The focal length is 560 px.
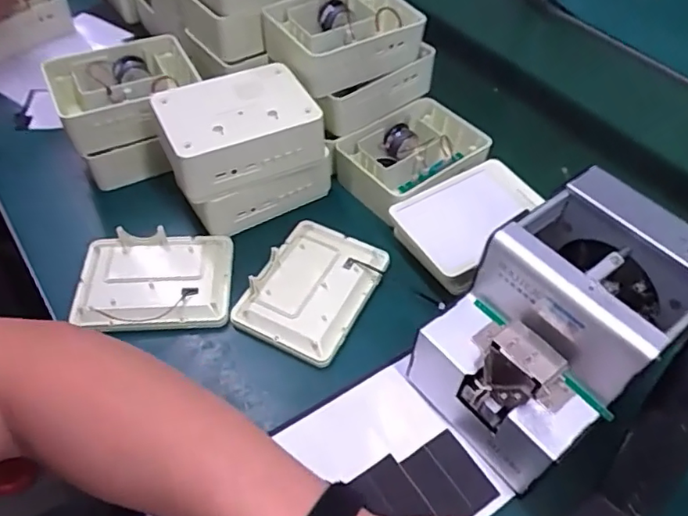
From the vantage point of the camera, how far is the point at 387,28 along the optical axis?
571mm

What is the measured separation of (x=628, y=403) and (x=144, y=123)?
0.490 meters

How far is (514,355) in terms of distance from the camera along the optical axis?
37.4 centimetres

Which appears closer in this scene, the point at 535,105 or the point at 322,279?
the point at 322,279

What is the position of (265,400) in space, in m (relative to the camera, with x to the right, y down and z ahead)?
(-0.064, 0.116, 0.452)

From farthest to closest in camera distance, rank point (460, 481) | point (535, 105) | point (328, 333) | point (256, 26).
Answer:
1. point (535, 105)
2. point (256, 26)
3. point (328, 333)
4. point (460, 481)

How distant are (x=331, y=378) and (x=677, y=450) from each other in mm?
250

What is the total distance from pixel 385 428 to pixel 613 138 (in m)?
0.607

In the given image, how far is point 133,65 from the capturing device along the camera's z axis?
1.955 ft

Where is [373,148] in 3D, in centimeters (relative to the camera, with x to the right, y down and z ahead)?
(3.3, -12.2, 61.9)

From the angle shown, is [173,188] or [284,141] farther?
[173,188]

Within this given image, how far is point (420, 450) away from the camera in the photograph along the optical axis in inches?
16.91

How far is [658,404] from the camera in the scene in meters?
0.345

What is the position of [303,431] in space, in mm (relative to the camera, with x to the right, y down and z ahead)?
(-31, 135, 434)

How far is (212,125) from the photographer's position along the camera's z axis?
49.5 centimetres

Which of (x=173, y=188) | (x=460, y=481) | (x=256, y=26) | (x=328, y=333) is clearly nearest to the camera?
(x=460, y=481)

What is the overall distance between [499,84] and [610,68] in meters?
0.376

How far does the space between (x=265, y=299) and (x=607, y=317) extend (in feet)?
0.920

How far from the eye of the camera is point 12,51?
756 millimetres

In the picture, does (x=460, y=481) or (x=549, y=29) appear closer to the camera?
(x=460, y=481)

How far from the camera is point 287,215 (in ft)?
1.924

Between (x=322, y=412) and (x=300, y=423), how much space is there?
1.9cm

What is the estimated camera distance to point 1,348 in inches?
11.91
